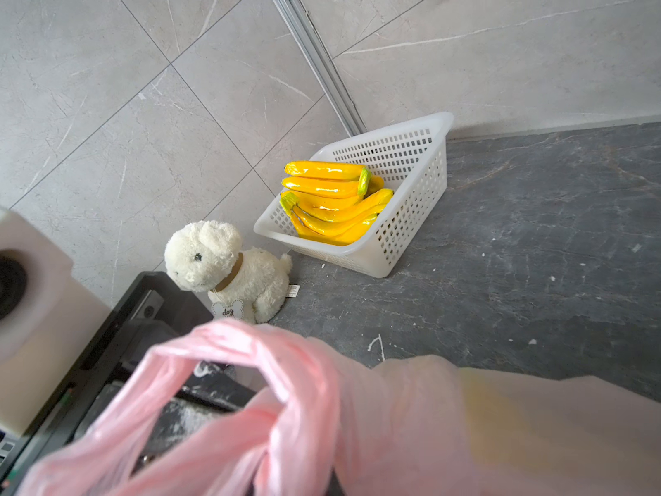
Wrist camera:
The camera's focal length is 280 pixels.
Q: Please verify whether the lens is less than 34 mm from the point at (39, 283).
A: Nope.
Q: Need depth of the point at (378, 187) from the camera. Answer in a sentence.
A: It's 531 mm away.
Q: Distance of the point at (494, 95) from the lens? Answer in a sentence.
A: It's 483 mm away.
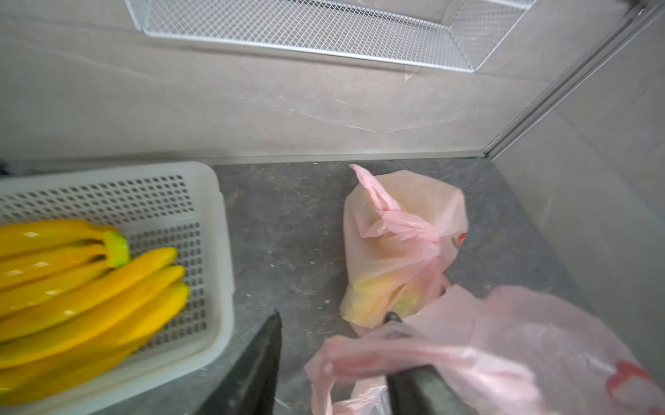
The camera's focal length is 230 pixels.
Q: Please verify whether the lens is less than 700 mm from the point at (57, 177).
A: Yep.
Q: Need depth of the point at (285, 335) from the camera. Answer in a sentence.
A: It's 368 mm away.
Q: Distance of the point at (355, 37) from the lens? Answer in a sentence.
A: It's 307 mm away.
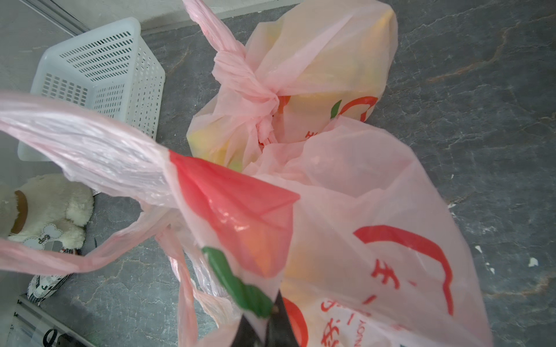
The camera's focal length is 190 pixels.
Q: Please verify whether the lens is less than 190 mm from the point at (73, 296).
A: Nope.
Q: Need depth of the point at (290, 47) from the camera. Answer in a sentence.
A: It's 188 mm away.
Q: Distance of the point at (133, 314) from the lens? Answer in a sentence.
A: It's 394 mm away.
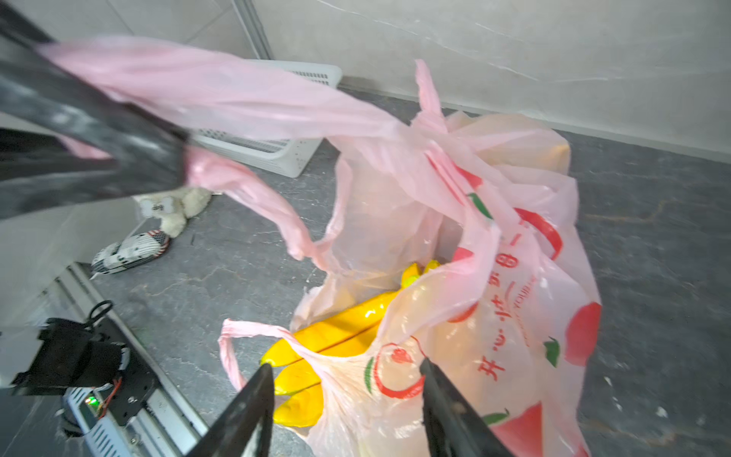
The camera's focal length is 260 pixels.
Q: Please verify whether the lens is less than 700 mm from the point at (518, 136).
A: Yep.
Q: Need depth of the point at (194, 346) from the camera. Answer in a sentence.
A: It's 435 mm away.
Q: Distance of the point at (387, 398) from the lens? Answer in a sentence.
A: It's 171 mm away.
